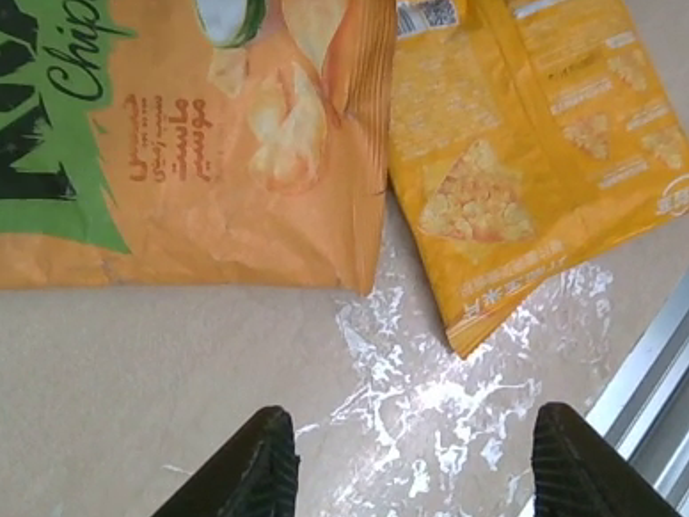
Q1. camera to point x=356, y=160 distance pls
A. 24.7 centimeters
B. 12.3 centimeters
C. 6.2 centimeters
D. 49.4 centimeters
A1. A.

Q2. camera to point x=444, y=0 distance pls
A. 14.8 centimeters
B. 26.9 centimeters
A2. B.

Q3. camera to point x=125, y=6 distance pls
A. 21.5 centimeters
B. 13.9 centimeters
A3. A.

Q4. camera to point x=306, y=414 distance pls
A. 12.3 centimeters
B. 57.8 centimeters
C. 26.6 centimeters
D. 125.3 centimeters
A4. C.

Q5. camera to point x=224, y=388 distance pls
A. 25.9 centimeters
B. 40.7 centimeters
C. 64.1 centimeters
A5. A.

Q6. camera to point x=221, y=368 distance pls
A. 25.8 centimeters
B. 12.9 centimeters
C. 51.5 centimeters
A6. A.

